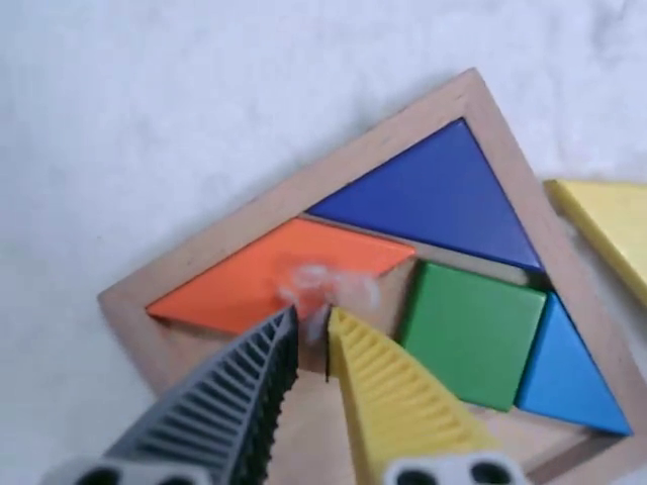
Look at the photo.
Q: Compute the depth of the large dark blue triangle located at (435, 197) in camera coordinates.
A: 12.0 centimeters
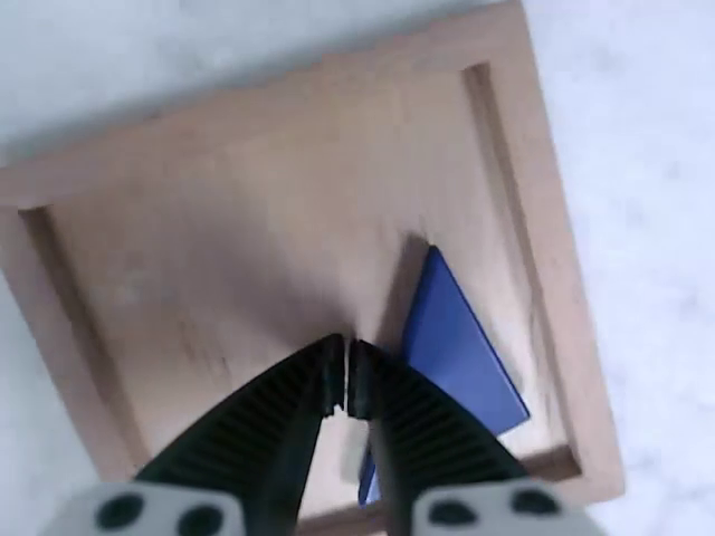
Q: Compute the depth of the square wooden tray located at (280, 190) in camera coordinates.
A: 12.0 centimeters
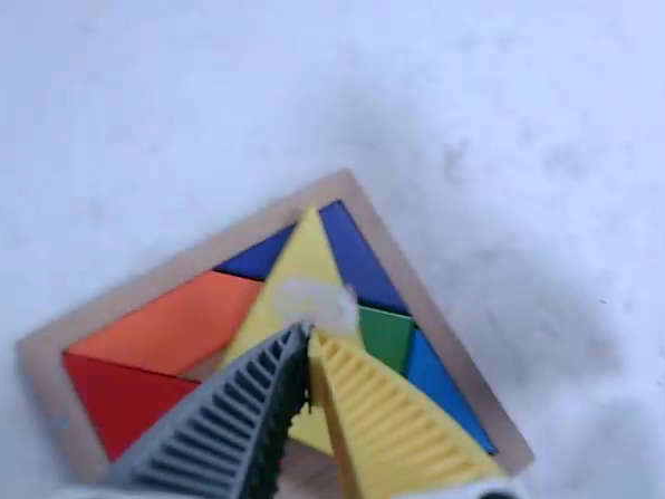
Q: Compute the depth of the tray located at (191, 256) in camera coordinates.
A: 16.8 centimeters
